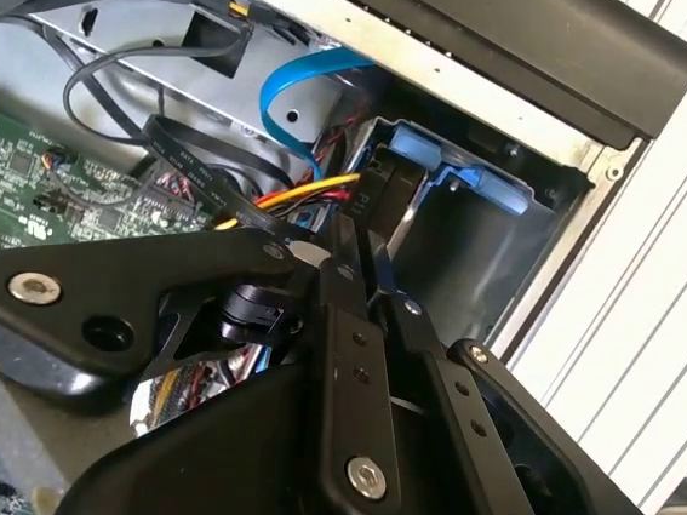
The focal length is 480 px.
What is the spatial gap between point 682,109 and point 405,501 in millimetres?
350

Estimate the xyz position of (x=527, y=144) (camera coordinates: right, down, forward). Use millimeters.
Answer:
(53, -33, 140)

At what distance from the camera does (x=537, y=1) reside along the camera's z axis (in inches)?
5.19

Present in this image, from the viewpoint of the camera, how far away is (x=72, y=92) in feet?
0.924

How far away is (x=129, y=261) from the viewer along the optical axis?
0.084 meters

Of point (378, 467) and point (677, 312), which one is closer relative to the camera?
point (378, 467)

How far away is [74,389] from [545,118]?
0.439 ft

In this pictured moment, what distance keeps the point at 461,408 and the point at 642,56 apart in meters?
0.117

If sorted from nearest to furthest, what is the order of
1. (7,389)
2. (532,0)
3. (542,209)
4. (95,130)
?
(7,389) < (532,0) < (542,209) < (95,130)

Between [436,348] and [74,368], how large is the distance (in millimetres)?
76

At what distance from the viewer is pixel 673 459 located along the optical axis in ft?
1.248

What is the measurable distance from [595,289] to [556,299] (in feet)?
0.093

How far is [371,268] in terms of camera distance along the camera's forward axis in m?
0.142

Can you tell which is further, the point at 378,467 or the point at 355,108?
the point at 355,108

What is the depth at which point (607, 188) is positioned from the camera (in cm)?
14.4

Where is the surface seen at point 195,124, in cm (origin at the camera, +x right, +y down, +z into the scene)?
(-9.0, -8.1, 28.8)

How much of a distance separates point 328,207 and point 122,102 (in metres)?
0.184

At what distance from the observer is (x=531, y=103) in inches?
5.41

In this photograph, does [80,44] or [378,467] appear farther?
[80,44]

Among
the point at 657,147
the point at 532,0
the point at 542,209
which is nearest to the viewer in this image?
the point at 532,0

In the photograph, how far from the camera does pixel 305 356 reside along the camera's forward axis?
9.2 cm

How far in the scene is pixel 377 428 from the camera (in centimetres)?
7.3

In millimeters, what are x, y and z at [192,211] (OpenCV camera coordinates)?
(-91, -28, 287)
